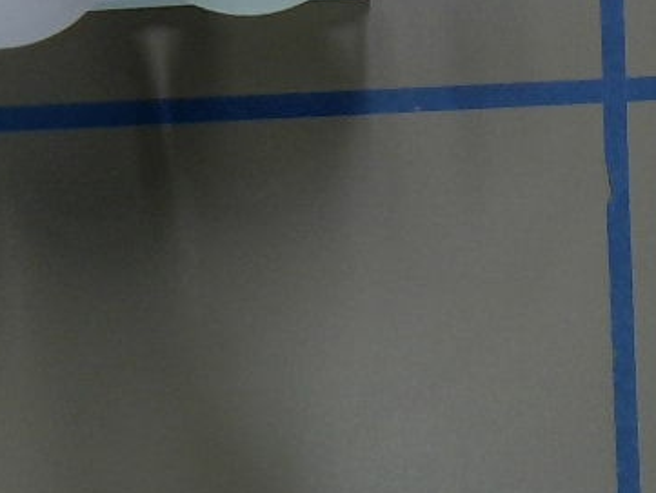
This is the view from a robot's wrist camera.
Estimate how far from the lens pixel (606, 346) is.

0.342m from the camera.

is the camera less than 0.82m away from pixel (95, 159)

Yes.

